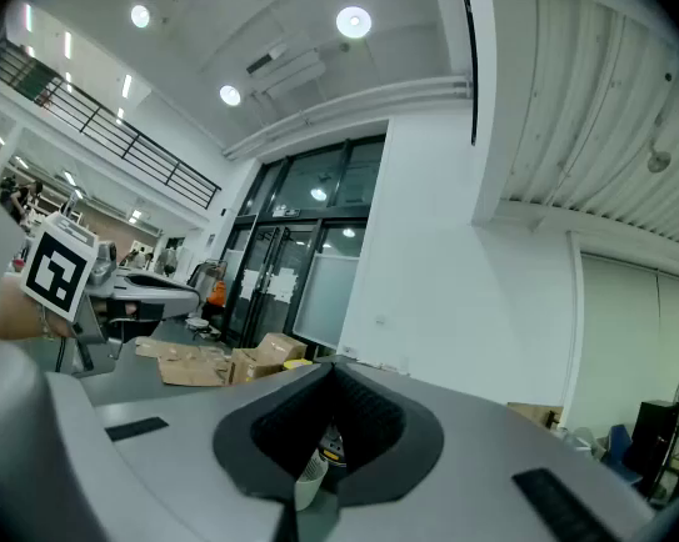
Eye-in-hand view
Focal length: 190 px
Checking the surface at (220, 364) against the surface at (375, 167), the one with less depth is the surface at (220, 364).
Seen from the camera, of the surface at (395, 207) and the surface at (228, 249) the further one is the surface at (228, 249).
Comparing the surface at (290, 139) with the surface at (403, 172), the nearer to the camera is the surface at (403, 172).
